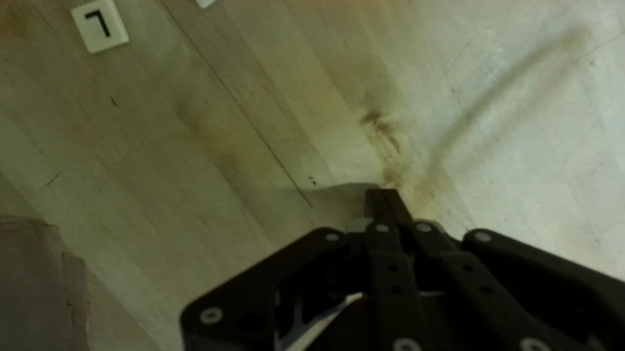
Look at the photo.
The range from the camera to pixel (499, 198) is 6.9 in.
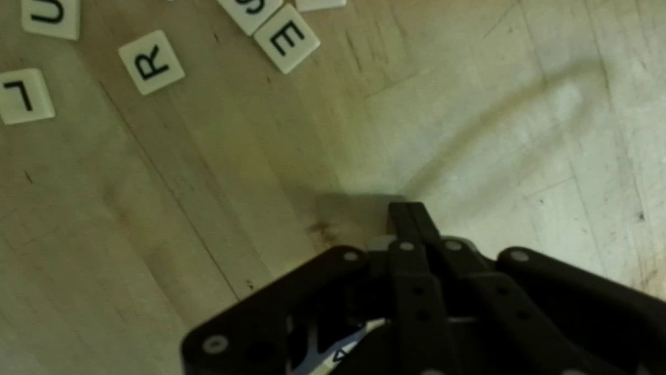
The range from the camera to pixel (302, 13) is 6.0 in.
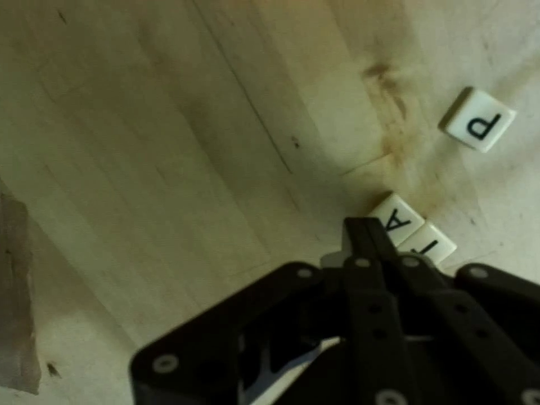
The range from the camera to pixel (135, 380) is 3.2 in.
